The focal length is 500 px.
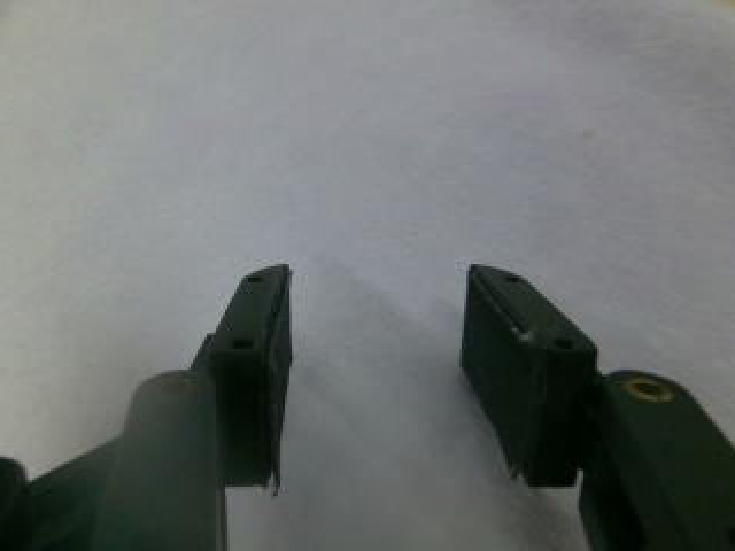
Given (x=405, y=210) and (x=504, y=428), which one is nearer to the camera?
(x=504, y=428)

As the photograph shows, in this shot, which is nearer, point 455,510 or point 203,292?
point 455,510

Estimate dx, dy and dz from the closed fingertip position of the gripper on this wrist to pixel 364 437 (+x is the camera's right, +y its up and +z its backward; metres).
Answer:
(-0.002, -0.037, -0.021)

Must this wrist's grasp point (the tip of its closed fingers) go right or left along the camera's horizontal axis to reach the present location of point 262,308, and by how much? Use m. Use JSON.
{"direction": "left", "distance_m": 0.019}

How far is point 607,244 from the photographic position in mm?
153

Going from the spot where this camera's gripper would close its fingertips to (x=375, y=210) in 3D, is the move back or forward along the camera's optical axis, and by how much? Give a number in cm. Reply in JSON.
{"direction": "forward", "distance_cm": 5.4}

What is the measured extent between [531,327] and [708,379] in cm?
8.7

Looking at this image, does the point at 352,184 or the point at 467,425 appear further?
the point at 352,184

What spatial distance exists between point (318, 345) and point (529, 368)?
83 millimetres

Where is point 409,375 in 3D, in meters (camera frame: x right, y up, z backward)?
(0.012, -0.028, -0.140)

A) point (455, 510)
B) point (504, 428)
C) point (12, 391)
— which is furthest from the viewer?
point (12, 391)

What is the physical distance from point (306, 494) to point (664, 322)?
0.107 meters

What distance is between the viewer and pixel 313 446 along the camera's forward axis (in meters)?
0.134

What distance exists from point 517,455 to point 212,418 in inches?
1.88

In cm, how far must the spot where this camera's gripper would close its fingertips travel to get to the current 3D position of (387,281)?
4.2

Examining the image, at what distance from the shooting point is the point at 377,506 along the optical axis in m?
0.126

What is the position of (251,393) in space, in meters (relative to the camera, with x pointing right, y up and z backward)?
(-0.017, -0.017, -0.072)

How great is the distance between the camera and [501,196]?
0.164 metres

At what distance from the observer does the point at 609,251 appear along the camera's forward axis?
152mm

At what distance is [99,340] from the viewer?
155 millimetres

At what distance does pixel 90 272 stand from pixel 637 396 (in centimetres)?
16.7

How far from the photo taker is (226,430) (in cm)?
7.3

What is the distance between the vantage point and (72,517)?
0.054 m

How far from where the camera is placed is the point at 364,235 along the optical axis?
0.163 meters

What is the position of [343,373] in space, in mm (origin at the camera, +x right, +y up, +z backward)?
(-7, -28, -142)

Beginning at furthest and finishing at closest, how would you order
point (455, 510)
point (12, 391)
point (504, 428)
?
point (12, 391)
point (455, 510)
point (504, 428)

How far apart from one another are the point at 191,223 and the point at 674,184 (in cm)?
15.7
